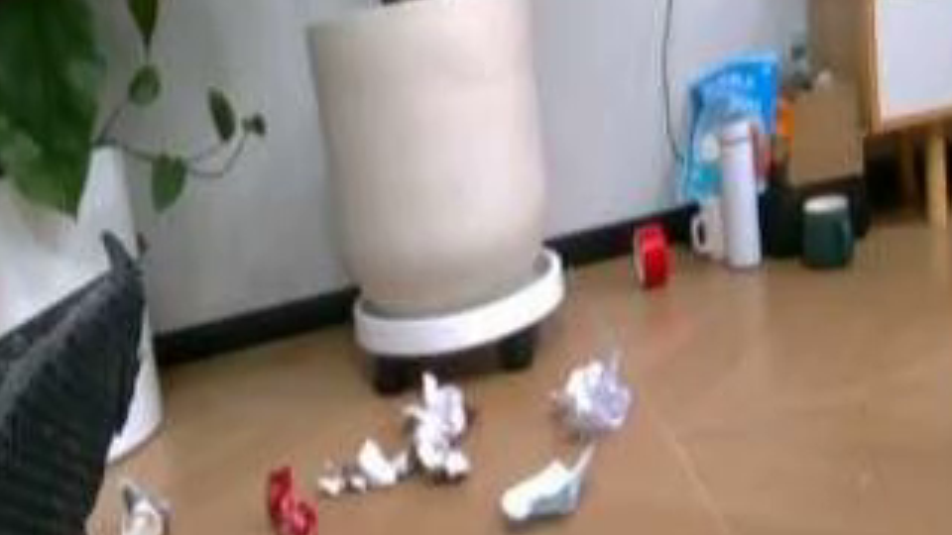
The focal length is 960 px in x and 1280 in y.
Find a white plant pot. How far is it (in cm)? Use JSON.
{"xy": [423, 81], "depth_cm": 153.9}
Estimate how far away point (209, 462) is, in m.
1.586
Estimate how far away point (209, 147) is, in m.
2.073
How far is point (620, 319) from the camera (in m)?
1.792
